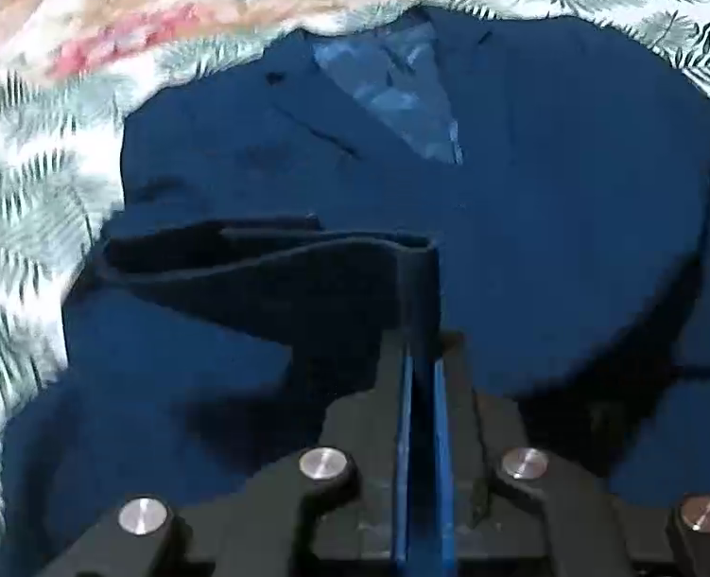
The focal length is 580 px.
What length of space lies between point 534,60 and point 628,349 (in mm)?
325

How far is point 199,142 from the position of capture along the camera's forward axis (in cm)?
42.0

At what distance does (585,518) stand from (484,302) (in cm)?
20.0

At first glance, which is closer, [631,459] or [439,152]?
[631,459]

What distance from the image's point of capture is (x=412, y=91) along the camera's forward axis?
45.2cm

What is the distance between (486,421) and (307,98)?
410 millimetres

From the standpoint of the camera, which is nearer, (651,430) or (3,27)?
(651,430)

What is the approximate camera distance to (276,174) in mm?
375

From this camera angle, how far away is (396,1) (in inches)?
24.94

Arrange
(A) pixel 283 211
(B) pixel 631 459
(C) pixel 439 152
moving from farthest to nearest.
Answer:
(C) pixel 439 152 → (A) pixel 283 211 → (B) pixel 631 459

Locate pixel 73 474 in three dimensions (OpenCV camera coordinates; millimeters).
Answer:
(-109, 74, 198)

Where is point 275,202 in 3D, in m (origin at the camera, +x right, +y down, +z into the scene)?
(-0.048, -0.051, 0.346)

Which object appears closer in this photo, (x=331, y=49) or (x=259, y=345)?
(x=259, y=345)

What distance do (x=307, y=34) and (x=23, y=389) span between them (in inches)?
17.06

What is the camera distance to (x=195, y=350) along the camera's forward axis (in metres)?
0.27

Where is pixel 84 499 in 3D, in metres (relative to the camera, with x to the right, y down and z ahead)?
(-0.102, 0.082, 0.192)

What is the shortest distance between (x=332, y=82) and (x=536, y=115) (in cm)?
17.9

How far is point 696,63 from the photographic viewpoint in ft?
1.48

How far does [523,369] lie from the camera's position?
0.744 ft

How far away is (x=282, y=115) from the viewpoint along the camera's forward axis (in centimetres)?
44.5

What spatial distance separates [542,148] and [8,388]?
36.5 cm

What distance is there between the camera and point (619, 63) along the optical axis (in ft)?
1.39

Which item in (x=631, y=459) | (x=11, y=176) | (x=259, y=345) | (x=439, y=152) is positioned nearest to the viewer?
(x=631, y=459)
